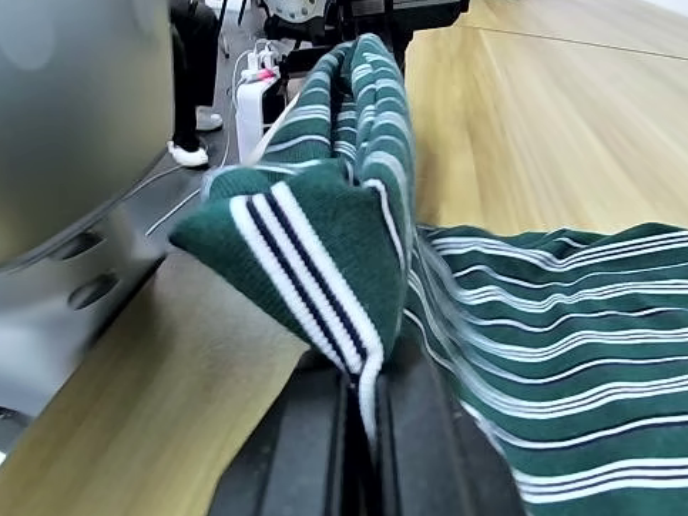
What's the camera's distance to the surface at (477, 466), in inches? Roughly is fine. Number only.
2
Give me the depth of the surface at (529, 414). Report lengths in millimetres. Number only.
158
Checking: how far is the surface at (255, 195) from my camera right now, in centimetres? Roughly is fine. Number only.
7
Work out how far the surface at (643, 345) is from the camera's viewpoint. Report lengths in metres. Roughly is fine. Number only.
0.18
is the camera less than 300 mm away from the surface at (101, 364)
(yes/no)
Yes.
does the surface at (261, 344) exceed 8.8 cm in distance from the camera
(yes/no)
Yes.
